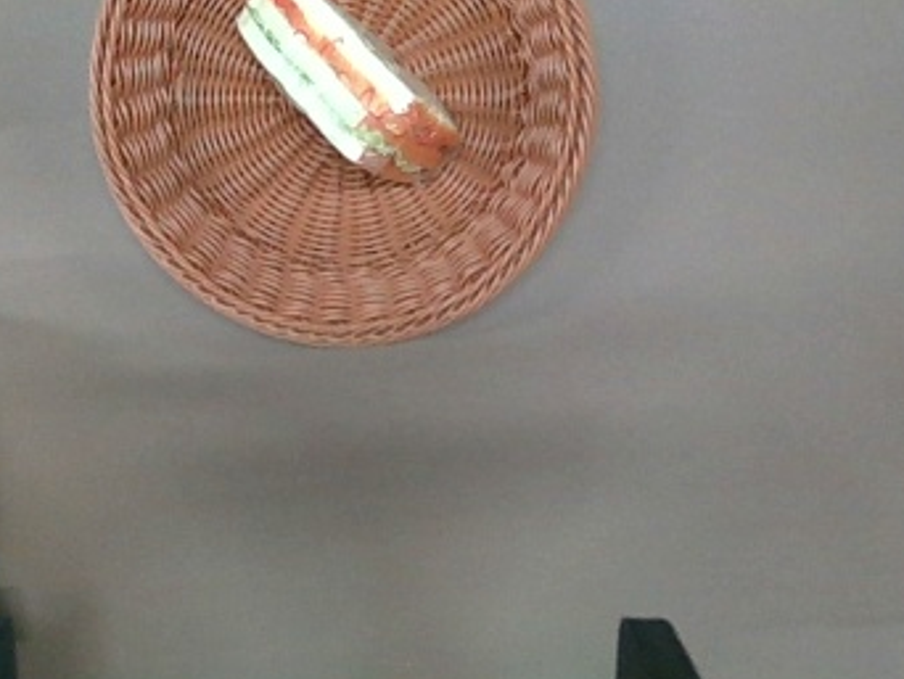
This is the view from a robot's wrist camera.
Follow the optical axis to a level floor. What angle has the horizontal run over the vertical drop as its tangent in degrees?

15

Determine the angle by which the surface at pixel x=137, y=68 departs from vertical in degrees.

35

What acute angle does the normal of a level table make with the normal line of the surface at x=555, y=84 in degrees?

58

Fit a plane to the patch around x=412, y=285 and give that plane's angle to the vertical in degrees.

43

